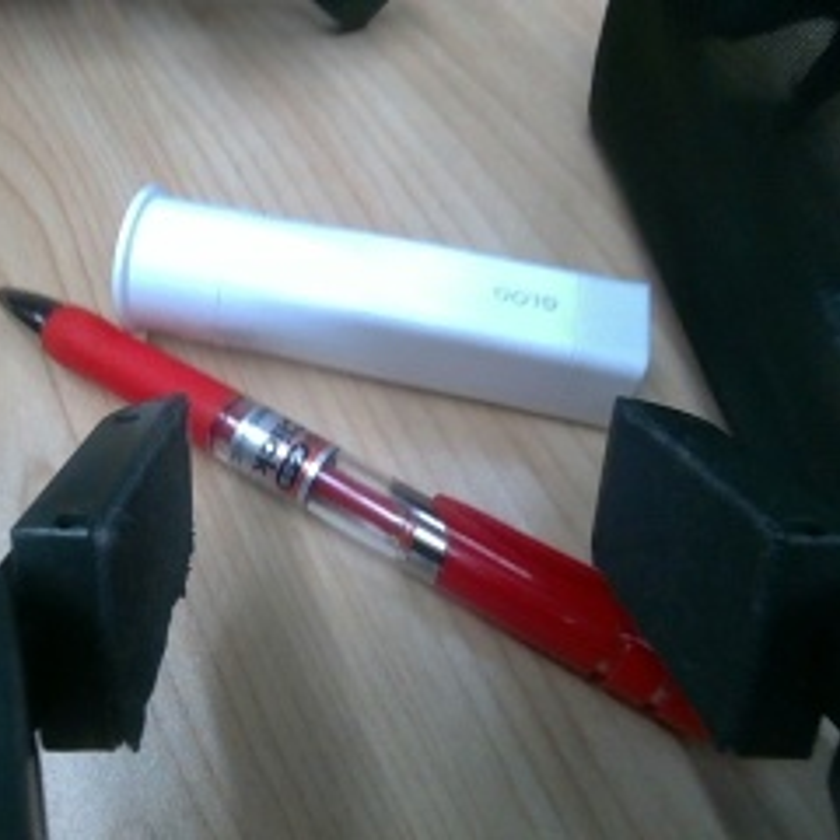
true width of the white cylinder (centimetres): 2.4
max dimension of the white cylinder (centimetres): 8.9
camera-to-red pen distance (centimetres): 11.2
